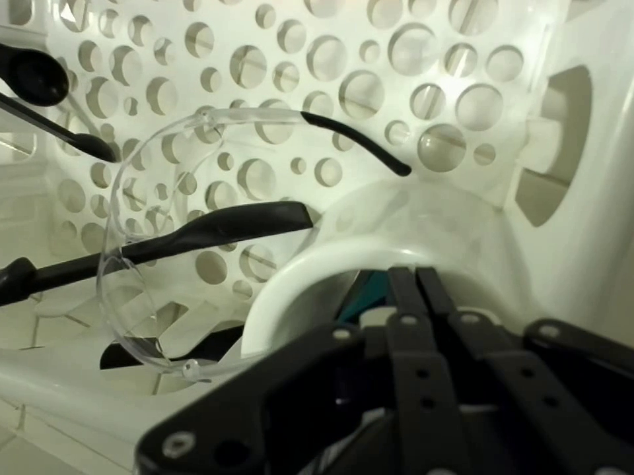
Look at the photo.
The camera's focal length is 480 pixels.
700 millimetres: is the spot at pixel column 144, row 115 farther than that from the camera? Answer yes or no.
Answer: no
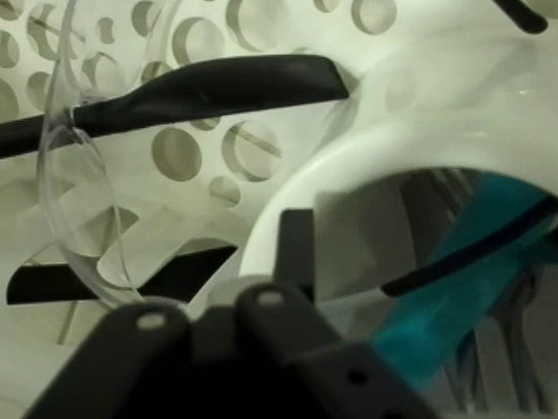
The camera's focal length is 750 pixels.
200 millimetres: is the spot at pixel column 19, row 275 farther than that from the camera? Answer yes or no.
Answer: yes
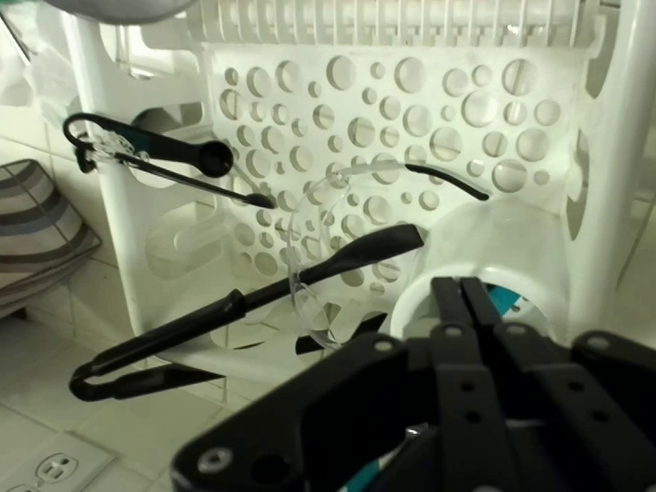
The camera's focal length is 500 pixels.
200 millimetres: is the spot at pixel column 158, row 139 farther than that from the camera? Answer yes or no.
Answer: yes
